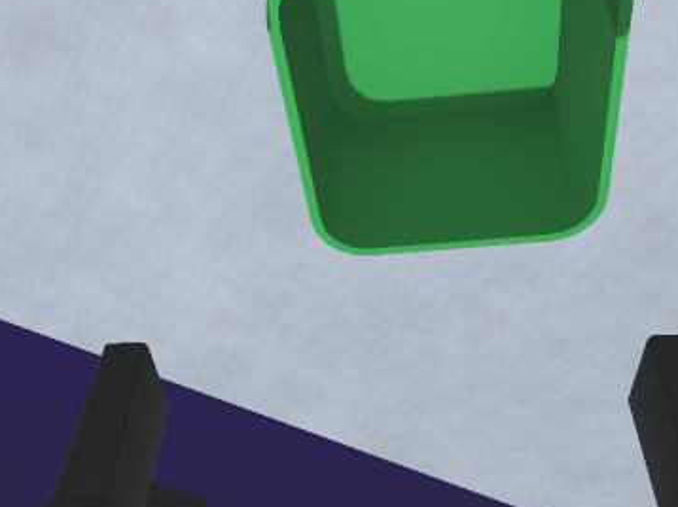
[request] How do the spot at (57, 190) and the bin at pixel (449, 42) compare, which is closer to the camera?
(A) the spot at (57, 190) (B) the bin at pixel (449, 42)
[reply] (B) the bin at pixel (449, 42)
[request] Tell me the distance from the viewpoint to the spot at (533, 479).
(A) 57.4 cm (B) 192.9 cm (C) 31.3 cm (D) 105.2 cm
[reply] (A) 57.4 cm
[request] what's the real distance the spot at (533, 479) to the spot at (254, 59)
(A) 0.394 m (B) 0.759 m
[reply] (A) 0.394 m
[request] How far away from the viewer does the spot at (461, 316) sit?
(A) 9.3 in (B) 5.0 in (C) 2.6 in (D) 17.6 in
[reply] (D) 17.6 in
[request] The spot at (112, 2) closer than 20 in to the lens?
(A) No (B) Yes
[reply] (B) Yes
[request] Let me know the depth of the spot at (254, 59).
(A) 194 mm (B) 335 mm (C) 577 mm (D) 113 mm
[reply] (B) 335 mm
